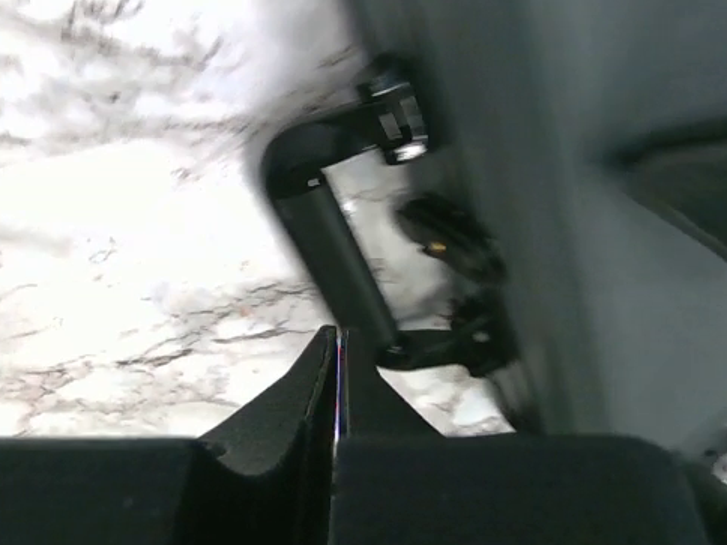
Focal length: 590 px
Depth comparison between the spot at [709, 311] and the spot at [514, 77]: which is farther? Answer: The spot at [709, 311].
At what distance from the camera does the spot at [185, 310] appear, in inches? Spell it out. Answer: Ten inches.
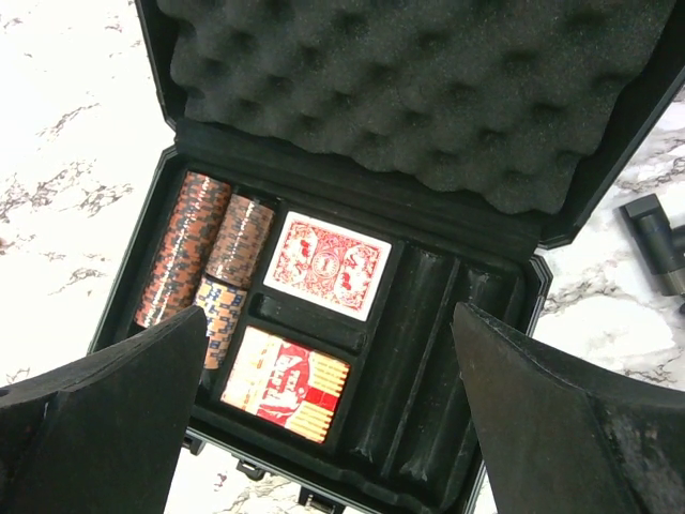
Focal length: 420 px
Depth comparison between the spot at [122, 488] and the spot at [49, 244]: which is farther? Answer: The spot at [49, 244].
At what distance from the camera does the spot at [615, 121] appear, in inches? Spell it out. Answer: Nine inches.
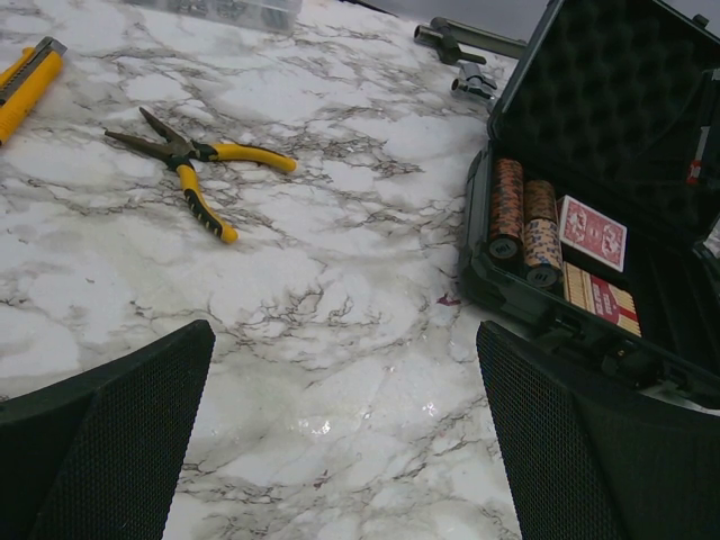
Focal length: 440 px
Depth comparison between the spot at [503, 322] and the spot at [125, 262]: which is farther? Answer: The spot at [503, 322].
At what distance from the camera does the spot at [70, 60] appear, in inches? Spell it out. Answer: Sixteen inches.
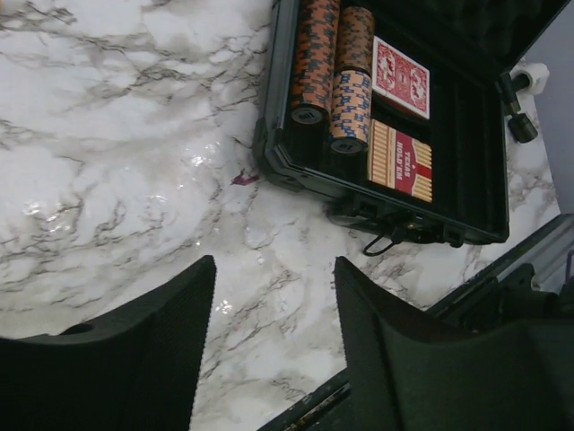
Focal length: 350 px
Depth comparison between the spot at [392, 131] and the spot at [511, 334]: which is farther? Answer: The spot at [392, 131].
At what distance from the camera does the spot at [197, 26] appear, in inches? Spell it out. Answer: Twelve inches.
